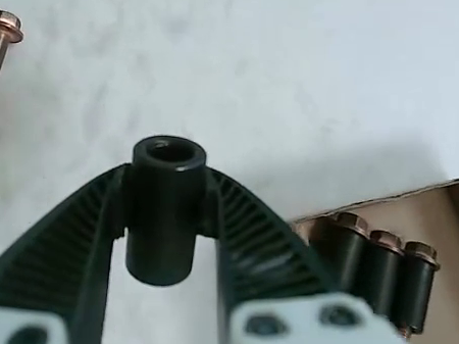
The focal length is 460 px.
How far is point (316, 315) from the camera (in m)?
0.077
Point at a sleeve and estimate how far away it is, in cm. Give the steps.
Position in the image: (162, 216)
Opposite edges: (167, 136), (167, 286)
Size in pixels = 286 - 136 = 150 px
Real size ~ 4.2 cm
Depth = focal length * real size / size in pixels = 460 * 4.2 / 150 = 12.9 cm
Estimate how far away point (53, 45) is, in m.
0.236
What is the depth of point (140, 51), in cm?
25.0
